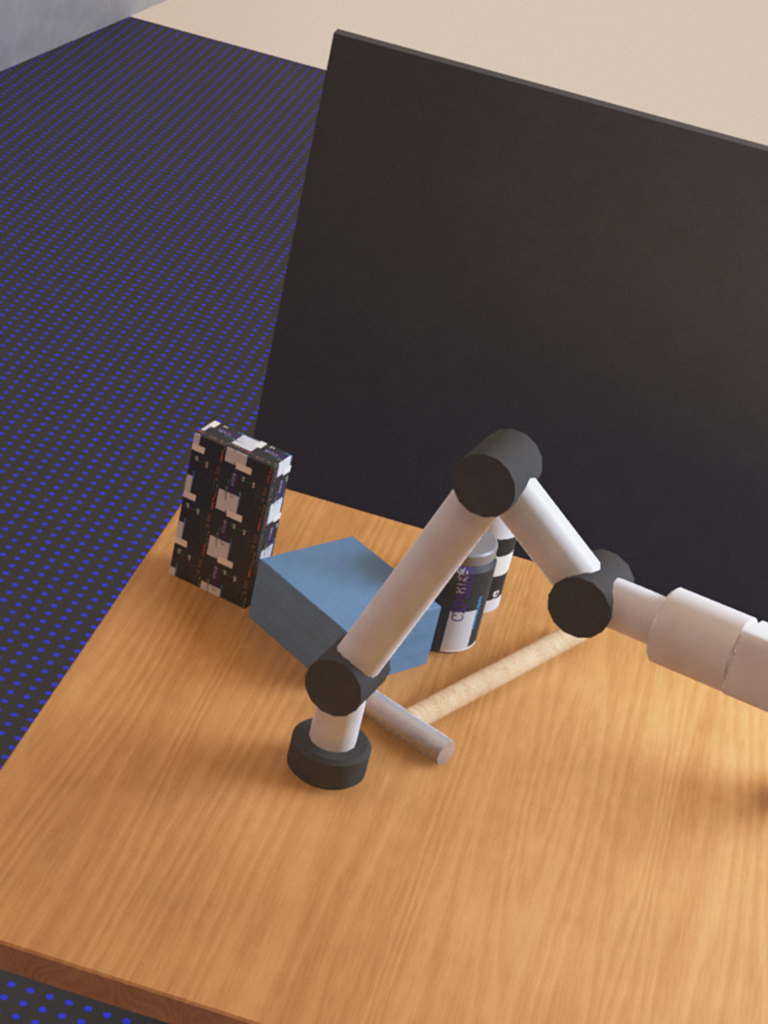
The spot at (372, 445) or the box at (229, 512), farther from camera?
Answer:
spot at (372, 445)
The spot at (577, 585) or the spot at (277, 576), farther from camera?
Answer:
spot at (277, 576)
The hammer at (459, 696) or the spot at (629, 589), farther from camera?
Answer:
hammer at (459, 696)
